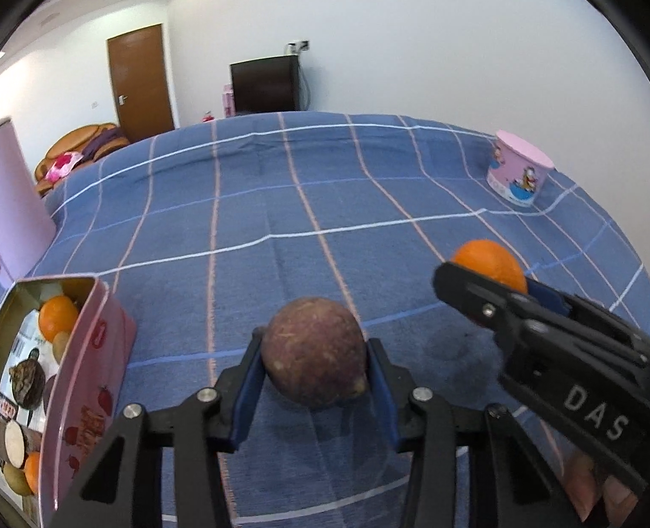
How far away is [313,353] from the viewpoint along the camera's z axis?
0.088 meters

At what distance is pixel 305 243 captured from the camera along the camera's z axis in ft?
0.667

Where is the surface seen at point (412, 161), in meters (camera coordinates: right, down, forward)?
(0.121, -0.142, 0.325)

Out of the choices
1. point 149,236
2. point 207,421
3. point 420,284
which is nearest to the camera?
point 207,421

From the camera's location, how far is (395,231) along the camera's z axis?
0.720ft

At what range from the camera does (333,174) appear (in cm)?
29.4

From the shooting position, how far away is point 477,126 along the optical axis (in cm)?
81.6

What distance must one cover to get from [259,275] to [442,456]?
0.155 m

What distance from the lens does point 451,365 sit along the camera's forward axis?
0.428 feet

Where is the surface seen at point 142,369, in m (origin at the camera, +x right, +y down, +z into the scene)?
(-0.110, 0.062, 0.118)

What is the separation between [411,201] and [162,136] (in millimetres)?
328

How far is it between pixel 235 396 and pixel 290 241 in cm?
14.5

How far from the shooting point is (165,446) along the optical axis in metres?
0.056

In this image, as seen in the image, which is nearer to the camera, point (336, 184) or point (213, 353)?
point (213, 353)

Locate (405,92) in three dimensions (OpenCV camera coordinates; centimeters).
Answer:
(37.5, -79.2, 96.3)

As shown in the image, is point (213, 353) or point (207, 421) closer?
point (207, 421)

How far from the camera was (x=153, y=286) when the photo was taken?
0.540 feet

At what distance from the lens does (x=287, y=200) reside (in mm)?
251

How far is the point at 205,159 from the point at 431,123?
0.333 metres

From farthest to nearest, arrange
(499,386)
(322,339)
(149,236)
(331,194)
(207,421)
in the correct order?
1. (331,194)
2. (149,236)
3. (499,386)
4. (322,339)
5. (207,421)

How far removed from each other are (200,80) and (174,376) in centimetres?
328.7

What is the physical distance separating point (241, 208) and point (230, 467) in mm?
214

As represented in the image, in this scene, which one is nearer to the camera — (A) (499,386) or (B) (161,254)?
(A) (499,386)
